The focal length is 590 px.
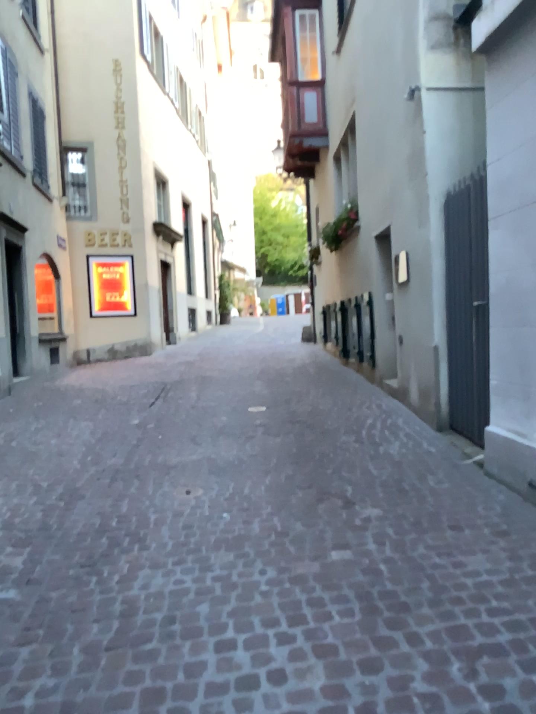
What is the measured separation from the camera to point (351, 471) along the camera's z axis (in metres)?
4.23

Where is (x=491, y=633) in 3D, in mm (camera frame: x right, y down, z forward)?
(833, 1055, 2195)

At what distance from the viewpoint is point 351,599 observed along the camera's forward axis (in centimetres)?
249

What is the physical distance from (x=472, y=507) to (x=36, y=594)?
2.36 metres

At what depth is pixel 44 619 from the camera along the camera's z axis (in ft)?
8.32

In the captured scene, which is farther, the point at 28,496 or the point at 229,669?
the point at 28,496

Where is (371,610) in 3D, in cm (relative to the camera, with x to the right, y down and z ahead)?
(42, 106, 240)

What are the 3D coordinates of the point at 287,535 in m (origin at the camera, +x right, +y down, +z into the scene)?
(0.11, 1.01, 3.20)

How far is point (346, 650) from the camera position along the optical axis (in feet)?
7.07

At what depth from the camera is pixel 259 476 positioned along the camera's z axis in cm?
418

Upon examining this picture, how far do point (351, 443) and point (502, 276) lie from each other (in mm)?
1923

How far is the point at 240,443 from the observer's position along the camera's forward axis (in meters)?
5.00

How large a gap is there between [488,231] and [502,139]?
0.58 meters

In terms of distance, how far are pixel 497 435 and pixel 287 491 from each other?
140 centimetres

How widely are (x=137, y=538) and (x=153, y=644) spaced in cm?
111

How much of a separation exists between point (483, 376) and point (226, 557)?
231cm

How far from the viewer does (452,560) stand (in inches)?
110

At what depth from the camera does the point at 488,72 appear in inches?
149

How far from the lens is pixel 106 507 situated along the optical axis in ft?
12.5
